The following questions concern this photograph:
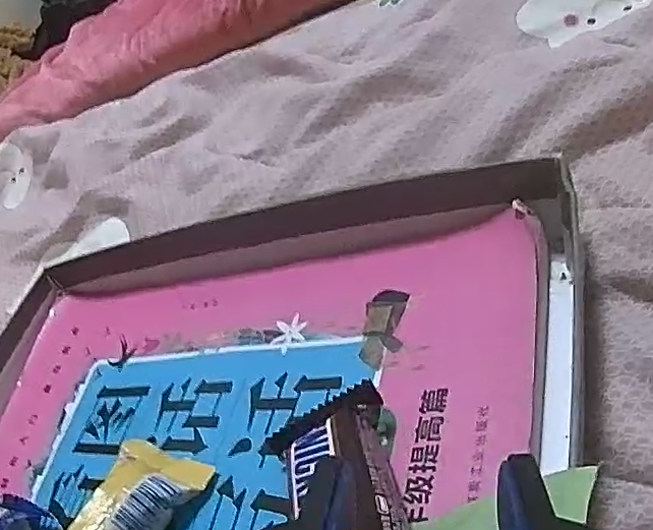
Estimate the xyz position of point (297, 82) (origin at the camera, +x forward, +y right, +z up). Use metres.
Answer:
(0.423, -0.023, 0.126)

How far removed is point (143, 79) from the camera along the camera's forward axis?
26.26 inches

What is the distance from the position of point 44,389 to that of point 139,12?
23.59 inches

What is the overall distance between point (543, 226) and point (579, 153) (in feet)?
0.17

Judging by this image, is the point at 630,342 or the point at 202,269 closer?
the point at 630,342

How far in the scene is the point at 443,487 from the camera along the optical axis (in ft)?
0.56

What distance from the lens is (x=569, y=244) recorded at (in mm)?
198

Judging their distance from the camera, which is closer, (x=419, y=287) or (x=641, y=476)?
(x=641, y=476)

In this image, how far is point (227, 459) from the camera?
0.719 feet

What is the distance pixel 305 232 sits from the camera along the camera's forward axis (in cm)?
27.8

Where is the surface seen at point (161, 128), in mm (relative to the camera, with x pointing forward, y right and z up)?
(464, -129, 105)

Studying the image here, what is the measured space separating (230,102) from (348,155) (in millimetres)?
171

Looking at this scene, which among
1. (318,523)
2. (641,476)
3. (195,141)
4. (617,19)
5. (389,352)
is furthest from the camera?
(195,141)

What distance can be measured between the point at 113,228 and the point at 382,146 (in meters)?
0.20

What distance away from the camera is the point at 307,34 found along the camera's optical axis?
1.519 ft

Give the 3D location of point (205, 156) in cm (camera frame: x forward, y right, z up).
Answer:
(41.0, -8.2, 7.3)

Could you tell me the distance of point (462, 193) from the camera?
0.24 m

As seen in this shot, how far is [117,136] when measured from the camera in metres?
0.49

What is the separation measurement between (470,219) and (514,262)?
3.2 cm

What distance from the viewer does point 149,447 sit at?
0.23 m

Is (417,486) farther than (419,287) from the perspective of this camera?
No

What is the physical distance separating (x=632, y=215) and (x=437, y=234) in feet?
0.26

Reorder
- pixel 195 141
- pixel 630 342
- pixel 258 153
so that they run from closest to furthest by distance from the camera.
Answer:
pixel 630 342, pixel 258 153, pixel 195 141
